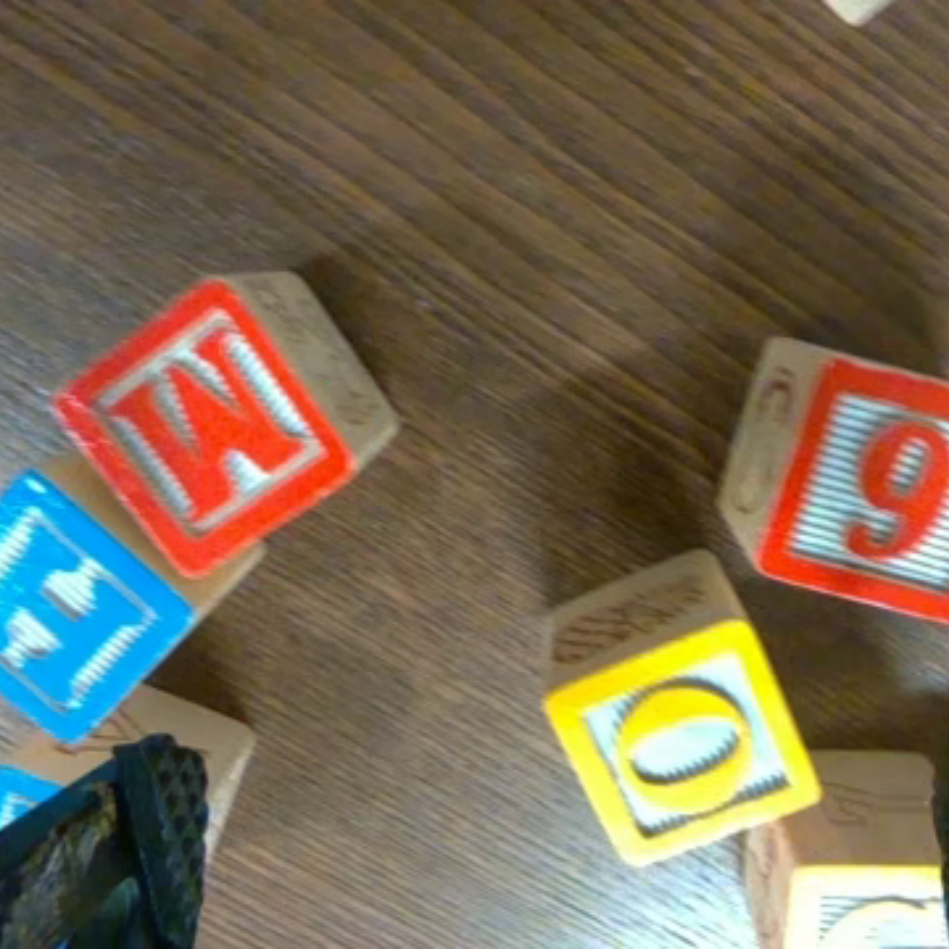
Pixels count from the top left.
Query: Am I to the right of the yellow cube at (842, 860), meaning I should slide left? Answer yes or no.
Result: No.
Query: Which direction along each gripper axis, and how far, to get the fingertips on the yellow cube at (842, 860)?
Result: Right by 1.8 inches, down by 1.3 inches, forward by 0.6 inches.
